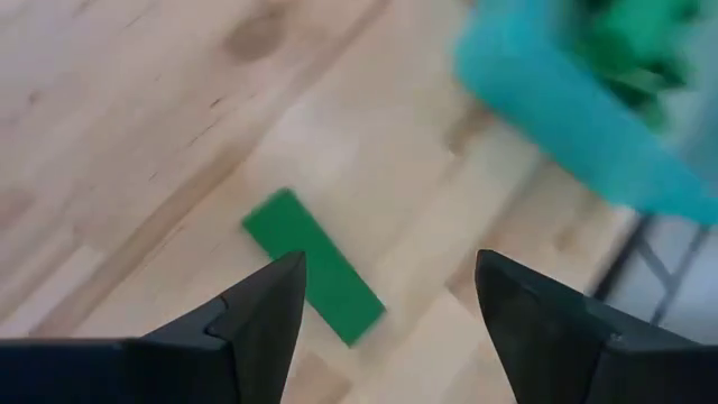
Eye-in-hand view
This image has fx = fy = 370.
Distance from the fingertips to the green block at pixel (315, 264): 66 mm.
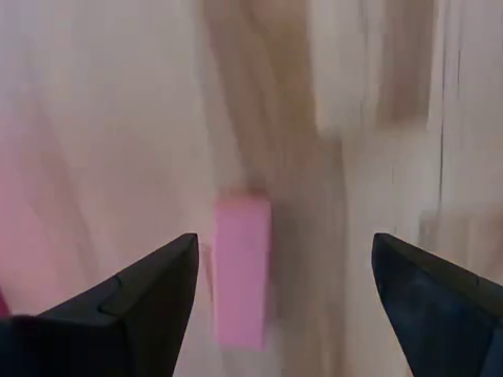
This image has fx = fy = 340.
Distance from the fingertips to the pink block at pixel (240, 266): 44 mm.
